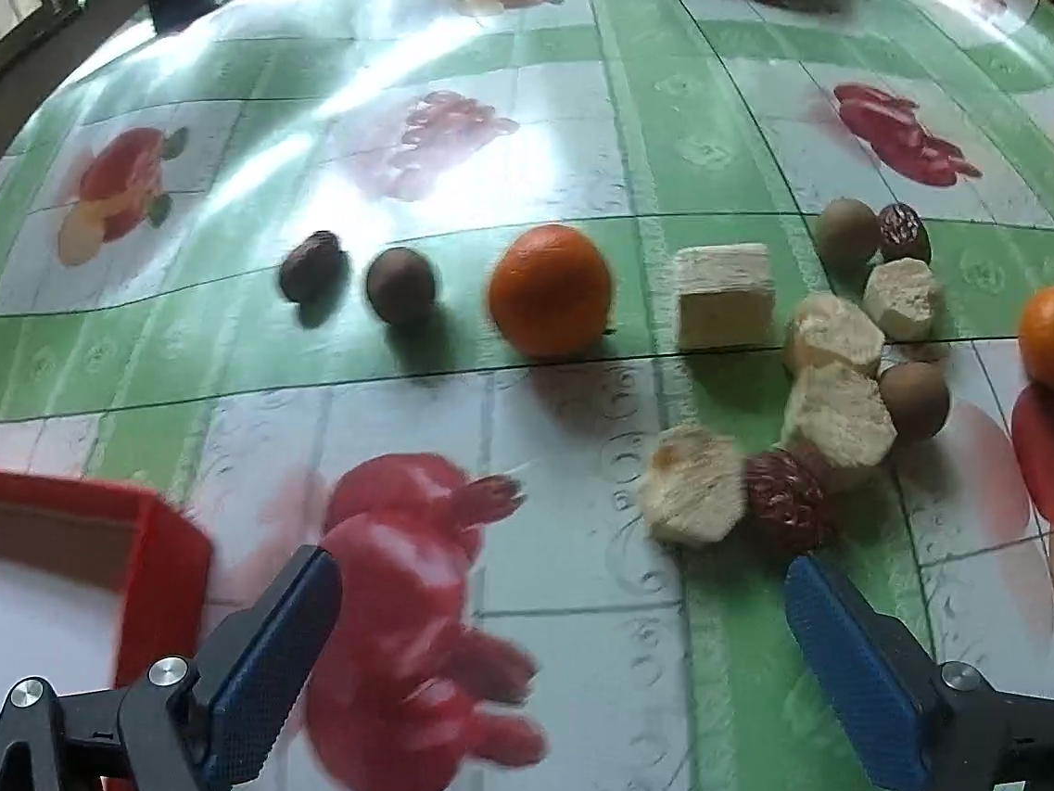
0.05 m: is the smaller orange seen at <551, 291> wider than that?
No
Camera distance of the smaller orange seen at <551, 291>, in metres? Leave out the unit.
0.141
